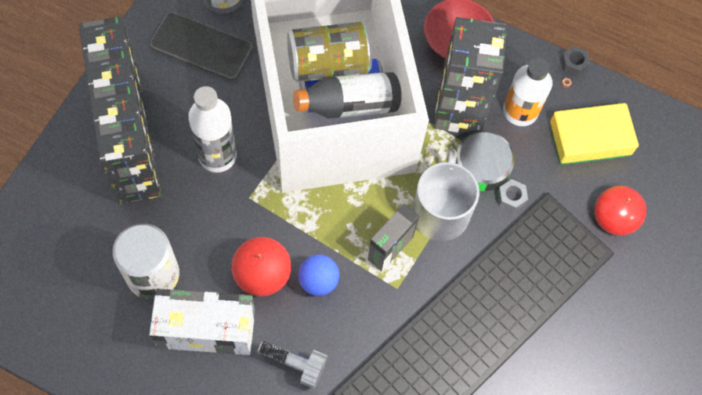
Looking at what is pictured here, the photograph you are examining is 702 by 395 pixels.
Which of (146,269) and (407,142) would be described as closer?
(146,269)

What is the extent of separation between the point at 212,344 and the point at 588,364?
1.697 feet

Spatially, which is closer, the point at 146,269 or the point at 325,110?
the point at 146,269

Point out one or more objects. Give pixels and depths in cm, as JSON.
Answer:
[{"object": "ball", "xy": [318, 275], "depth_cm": 134.4}, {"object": "can", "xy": [486, 159], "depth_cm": 144.2}, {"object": "mug", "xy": [445, 199], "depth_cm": 144.9}, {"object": "keyboard", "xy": [486, 309], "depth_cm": 137.6}]

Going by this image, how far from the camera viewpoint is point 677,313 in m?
1.401

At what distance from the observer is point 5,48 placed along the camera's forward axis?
255.1 centimetres

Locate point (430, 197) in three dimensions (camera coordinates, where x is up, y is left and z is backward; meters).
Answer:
(0.001, -0.117, -1.450)

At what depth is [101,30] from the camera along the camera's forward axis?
53.82 inches

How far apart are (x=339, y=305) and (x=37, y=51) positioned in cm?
150.5

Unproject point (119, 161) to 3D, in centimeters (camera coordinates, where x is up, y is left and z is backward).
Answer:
(4.7, 30.6, -130.6)

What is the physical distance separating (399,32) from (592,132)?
33.5 centimetres

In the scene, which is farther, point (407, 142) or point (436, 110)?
point (436, 110)

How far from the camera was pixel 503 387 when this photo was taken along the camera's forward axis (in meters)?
1.351

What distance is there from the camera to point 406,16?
1.572m

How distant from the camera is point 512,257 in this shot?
55.33 inches

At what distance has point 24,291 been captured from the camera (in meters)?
1.376

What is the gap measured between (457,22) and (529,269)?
1.184 ft

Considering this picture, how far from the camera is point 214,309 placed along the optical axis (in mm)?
1301
